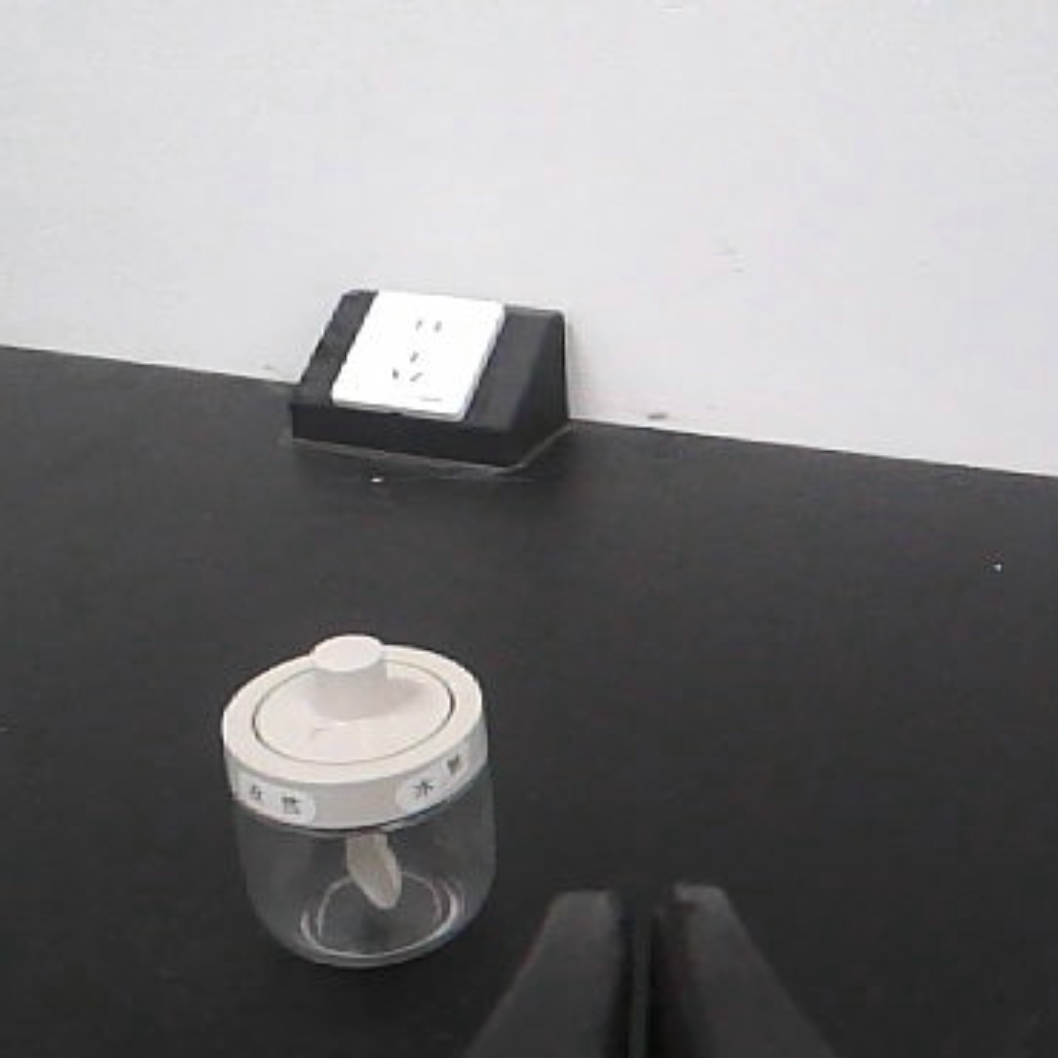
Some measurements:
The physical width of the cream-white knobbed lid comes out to 7.7 cm.
